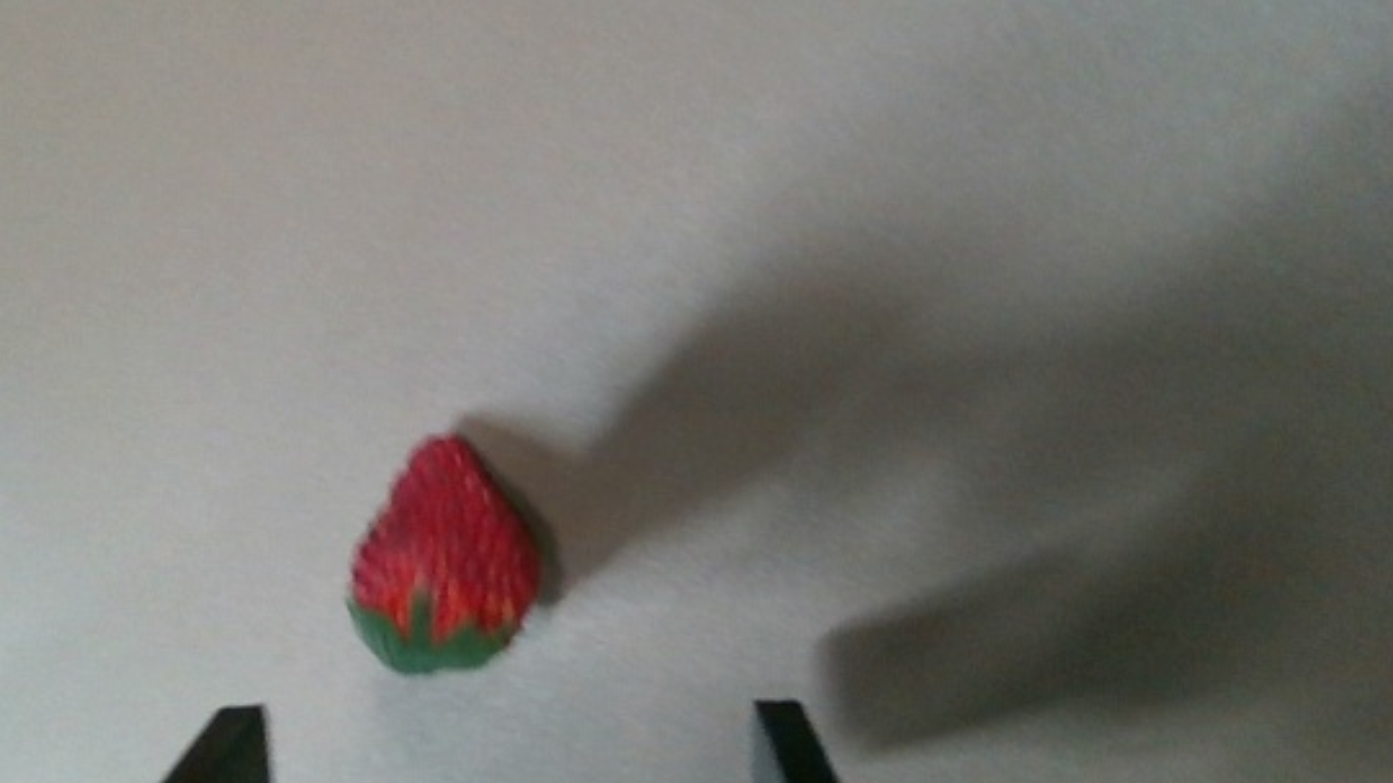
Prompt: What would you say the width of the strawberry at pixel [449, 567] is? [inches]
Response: About 1.2 inches.

